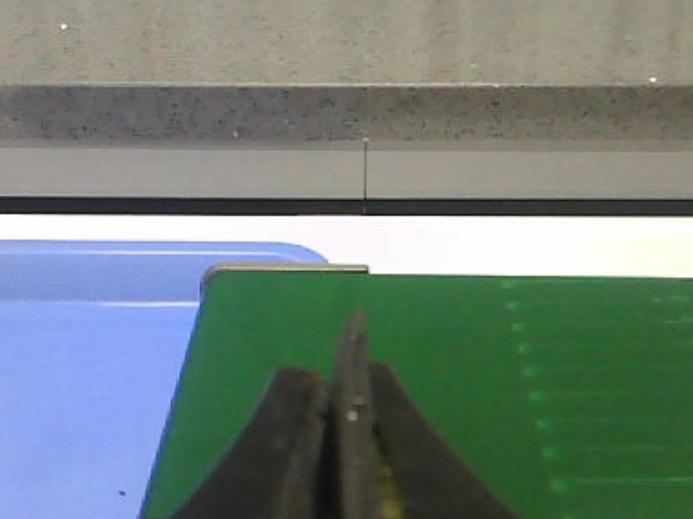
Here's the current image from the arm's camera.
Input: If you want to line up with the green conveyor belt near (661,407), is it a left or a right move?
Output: right
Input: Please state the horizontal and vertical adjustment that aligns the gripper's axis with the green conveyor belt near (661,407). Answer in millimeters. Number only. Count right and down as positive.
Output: 129, 113
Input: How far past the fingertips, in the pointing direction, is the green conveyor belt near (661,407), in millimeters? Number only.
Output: 195
